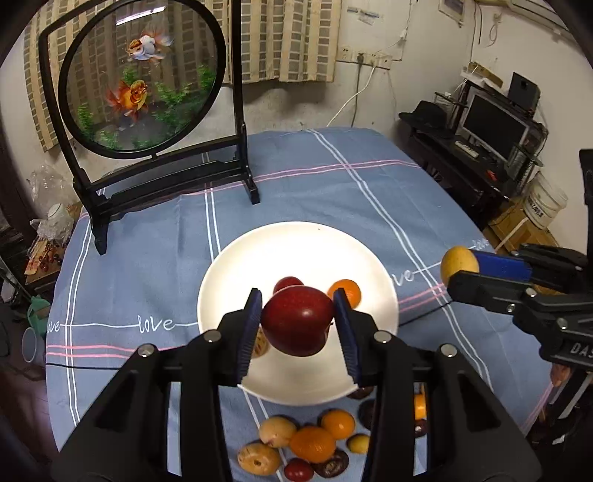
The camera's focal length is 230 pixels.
Operator: Depth reading at the dark red apple at pixel (297, 324)?
Robot: 10 cm
Operator: In this picture, how far from the camera is the black framed goldfish screen at pixel (145, 85)?
Robot: 24 cm
Operator: Depth to the blue checked tablecloth at pixel (334, 185), please.
Robot: 45 cm
Operator: Give me the depth of the white plate at pixel (259, 256).
Robot: 33 cm
Operator: Please verify whether the lens is less than 30 cm from pixel (408, 172).
Robot: no
